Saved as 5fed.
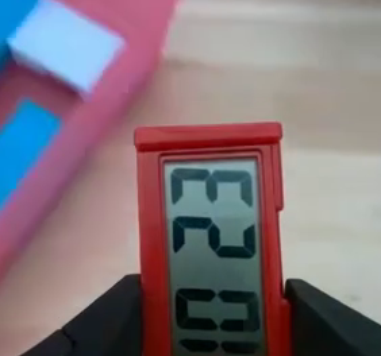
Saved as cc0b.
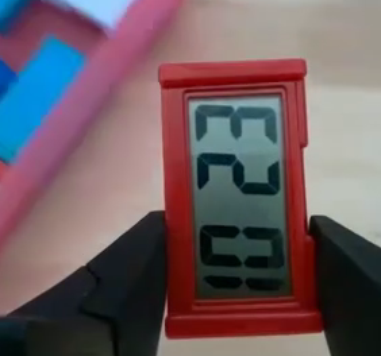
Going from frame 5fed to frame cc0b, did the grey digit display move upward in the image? yes
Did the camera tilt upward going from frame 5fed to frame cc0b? no
